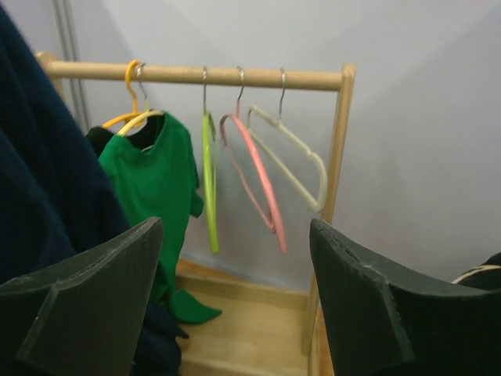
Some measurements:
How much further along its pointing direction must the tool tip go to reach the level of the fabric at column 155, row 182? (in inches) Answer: Roughly 11.1 in ahead of the tips.
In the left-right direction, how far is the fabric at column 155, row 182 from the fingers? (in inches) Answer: My estimate is 6.4 in to the left.
